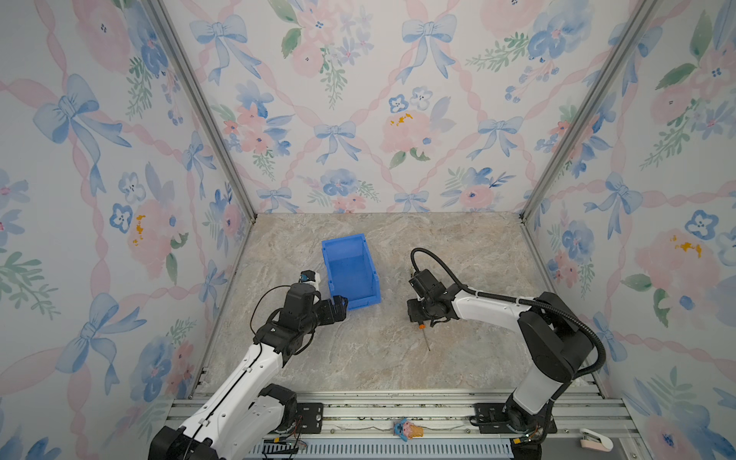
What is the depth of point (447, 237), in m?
1.151
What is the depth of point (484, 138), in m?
0.993
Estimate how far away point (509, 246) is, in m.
1.122
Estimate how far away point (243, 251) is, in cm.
116.4
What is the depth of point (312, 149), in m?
1.026
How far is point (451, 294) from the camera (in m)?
0.675
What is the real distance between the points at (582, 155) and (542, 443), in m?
0.862
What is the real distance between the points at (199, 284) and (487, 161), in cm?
107.4
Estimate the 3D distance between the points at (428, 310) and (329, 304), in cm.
26.7
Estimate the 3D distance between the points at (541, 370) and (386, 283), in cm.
57.6
